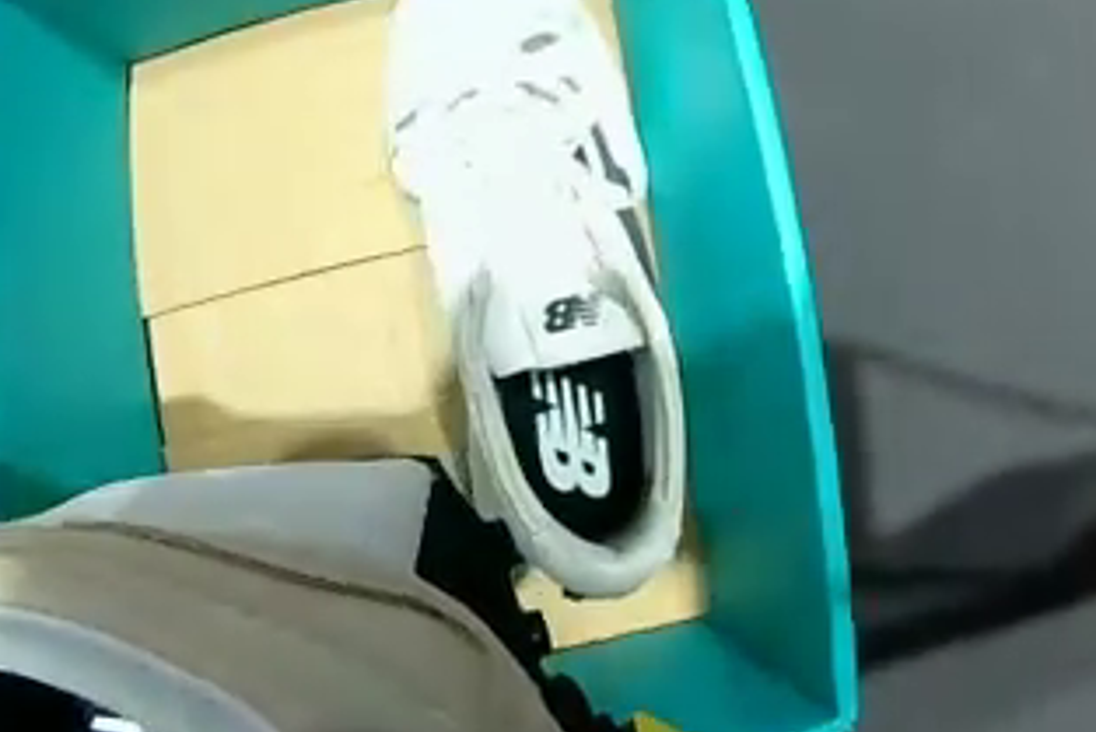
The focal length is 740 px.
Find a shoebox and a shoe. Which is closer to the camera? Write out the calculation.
Shoebox: pixel (187, 243), depth ≈ 32.2 cm
Shoe: pixel (523, 169), depth ≈ 25.5 cm
Compare the depths: 25.5 < 32.2
Closer: shoe
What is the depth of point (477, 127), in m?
0.26
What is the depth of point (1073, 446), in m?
0.41
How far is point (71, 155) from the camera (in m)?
0.26
